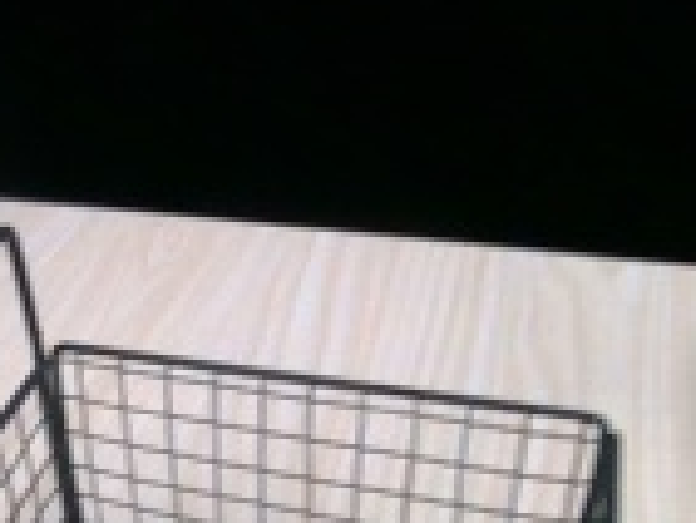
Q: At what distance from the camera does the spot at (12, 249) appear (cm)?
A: 26.8
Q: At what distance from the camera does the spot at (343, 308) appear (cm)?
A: 45.4
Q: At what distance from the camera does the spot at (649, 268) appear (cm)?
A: 48.1
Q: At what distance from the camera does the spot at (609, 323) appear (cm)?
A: 44.6
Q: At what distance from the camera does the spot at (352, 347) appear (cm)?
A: 42.8
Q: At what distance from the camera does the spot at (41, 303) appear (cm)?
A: 45.5
